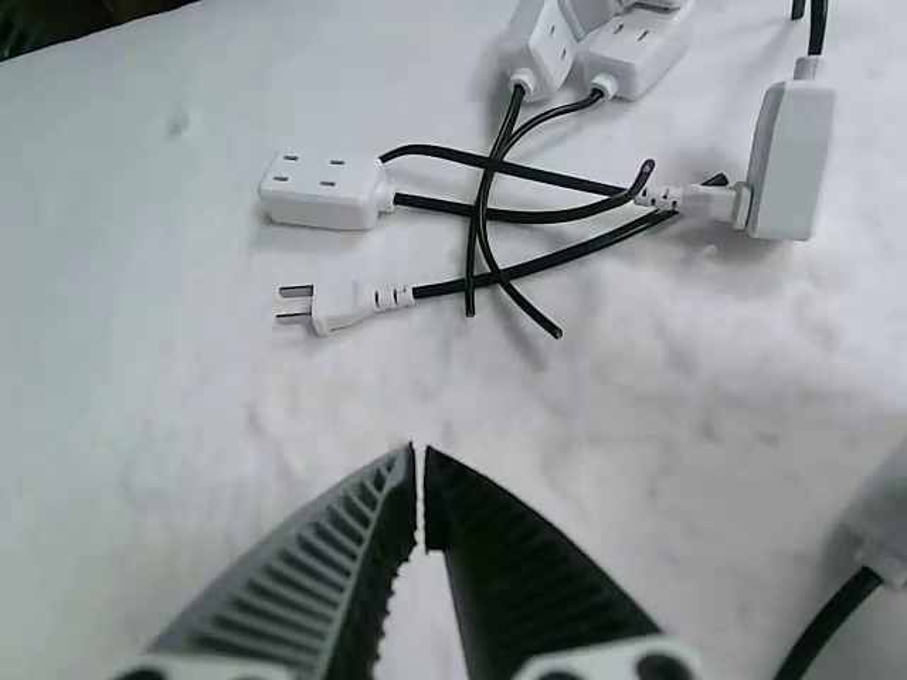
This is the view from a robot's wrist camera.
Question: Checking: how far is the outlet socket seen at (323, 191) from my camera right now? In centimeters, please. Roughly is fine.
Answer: About 26 cm from the camera.

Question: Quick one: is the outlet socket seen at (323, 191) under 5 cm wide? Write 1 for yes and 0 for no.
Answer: 1

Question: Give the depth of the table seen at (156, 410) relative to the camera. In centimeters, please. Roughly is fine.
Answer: Somewhere near 24 cm.

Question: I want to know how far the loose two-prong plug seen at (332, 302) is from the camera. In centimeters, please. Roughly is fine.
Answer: Close to 24 cm.

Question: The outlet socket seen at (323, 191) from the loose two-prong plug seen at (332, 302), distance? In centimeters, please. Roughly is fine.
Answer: That's roughly 5 cm.

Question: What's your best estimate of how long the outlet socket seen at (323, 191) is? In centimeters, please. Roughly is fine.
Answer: My estimate is 6 cm.

